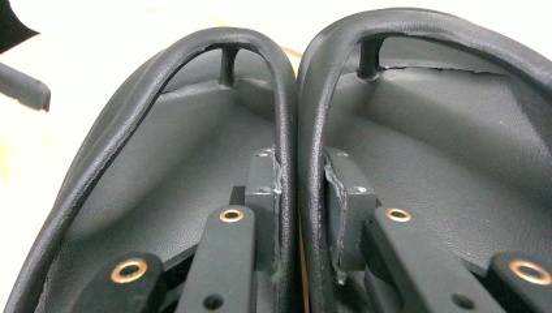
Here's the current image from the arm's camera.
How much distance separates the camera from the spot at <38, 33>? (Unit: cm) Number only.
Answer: 38.3
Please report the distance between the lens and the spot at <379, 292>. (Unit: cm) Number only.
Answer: 6.4
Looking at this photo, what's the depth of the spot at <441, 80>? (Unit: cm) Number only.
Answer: 17.4
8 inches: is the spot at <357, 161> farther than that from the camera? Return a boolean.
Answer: False
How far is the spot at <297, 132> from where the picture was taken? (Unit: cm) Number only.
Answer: 10.5
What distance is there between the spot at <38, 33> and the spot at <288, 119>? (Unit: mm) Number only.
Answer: 457
